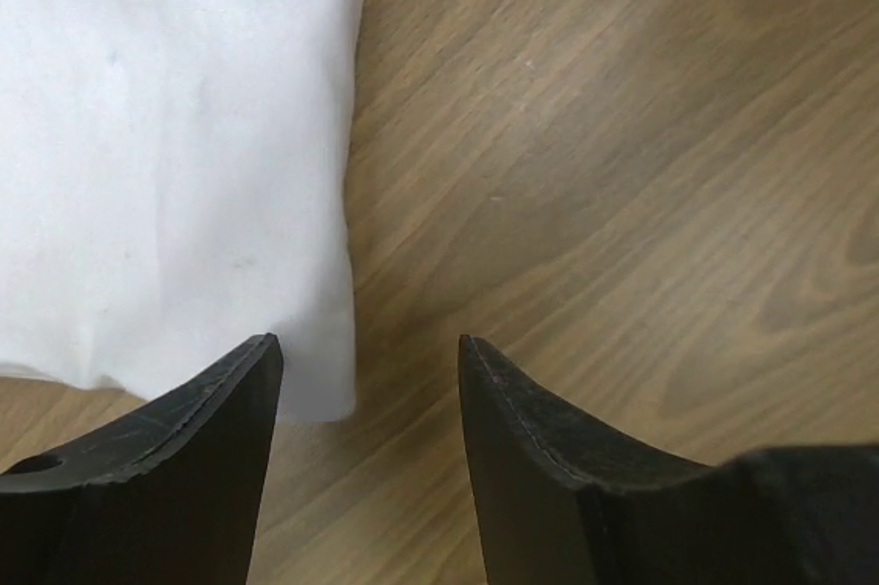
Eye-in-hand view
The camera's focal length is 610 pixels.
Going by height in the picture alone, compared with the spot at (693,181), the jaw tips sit lower.
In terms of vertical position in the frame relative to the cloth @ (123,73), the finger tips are further down.
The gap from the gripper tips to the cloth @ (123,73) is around 105 millimetres.
